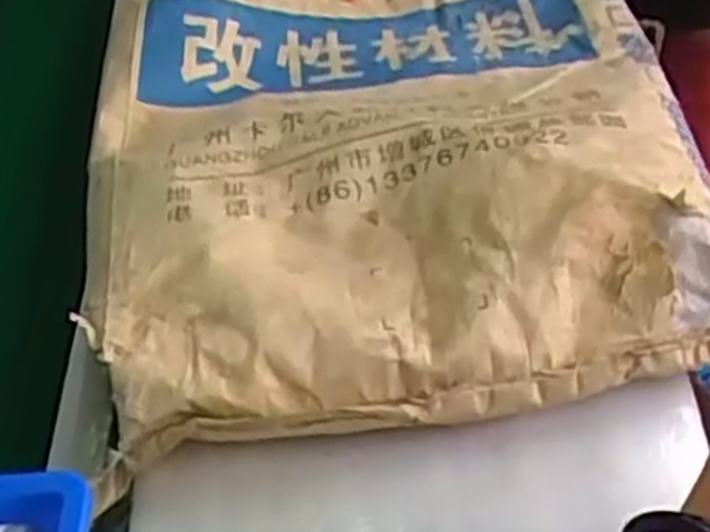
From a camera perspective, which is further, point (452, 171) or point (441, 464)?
point (452, 171)

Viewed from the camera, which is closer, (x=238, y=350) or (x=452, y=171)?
(x=238, y=350)

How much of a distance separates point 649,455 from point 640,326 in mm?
89

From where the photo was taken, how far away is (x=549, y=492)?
636mm

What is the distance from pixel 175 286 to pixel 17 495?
0.168 metres

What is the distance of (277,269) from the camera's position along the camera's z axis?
2.260ft

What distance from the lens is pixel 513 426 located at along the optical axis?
2.134ft

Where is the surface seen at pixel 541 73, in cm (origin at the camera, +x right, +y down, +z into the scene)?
(16.5, -16.8, 88.9)

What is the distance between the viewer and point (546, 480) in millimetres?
641

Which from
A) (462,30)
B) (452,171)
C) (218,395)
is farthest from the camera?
(462,30)

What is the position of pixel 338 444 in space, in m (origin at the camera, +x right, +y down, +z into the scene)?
(-0.011, 0.118, 0.658)

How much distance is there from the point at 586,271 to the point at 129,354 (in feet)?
0.995

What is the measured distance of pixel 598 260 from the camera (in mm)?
661

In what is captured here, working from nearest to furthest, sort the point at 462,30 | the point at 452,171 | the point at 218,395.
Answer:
the point at 218,395, the point at 452,171, the point at 462,30

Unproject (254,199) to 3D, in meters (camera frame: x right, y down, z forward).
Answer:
(-0.073, -0.048, 0.744)

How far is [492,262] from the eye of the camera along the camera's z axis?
660 mm

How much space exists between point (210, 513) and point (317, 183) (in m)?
0.255

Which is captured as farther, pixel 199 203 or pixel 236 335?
pixel 199 203

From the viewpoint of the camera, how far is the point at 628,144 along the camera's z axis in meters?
0.725

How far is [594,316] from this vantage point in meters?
0.656

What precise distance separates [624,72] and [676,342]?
0.306 metres

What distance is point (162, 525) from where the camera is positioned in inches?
25.09

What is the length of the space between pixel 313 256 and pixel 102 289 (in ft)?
0.480
